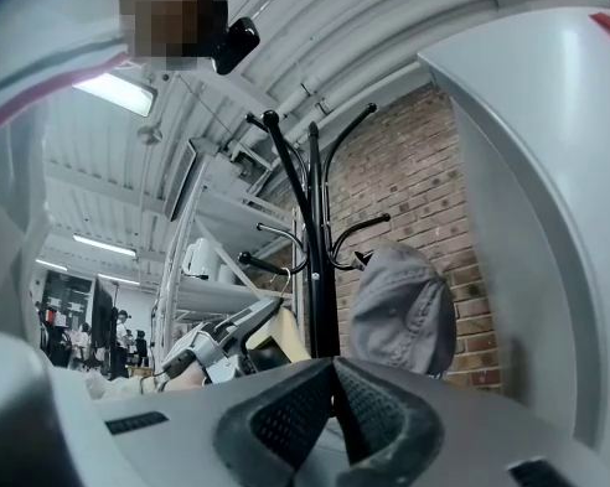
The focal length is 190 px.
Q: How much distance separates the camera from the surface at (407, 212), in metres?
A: The range from the camera to the surface at (407, 212) is 0.741 m.
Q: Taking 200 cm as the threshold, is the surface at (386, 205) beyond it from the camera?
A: no
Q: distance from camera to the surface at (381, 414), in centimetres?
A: Looking through the camera, the surface at (381, 414) is about 5.4 cm away.
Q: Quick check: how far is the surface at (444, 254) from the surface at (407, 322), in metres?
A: The real-world distance between the surface at (444, 254) and the surface at (407, 322) is approximately 0.584 m.
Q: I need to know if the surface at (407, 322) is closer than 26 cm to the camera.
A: yes
